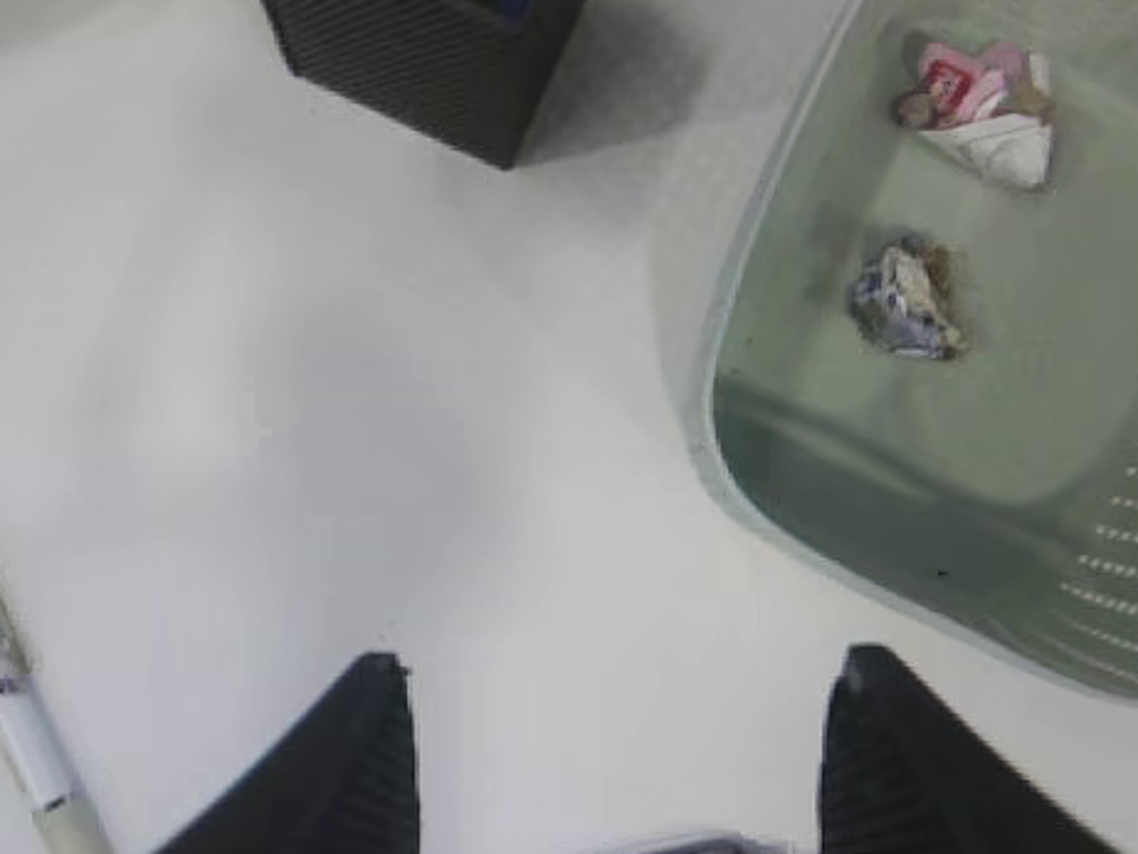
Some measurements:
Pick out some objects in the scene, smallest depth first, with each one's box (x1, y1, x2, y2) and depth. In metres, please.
crumpled wrapper: [849, 239, 965, 360], 0.354 m
crumpled wrapper: [896, 42, 1054, 190], 0.357 m

